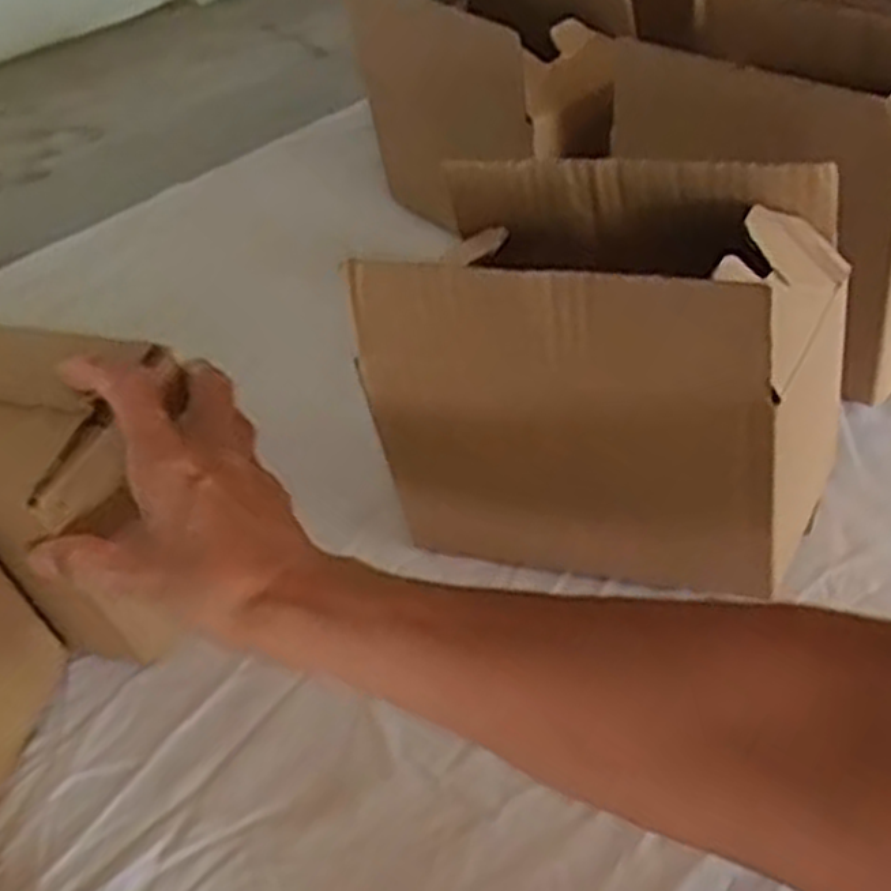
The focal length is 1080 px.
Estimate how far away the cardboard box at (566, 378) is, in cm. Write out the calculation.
Opposite edges: (356, 371), (843, 371)
Actual span ≈ 21.3 cm
Apparent span = 843 - 356 = 487 px
Distance from the camera = focal length × actual span / apparent span = 1080 × 21.3 / 487 = 47.2 cm
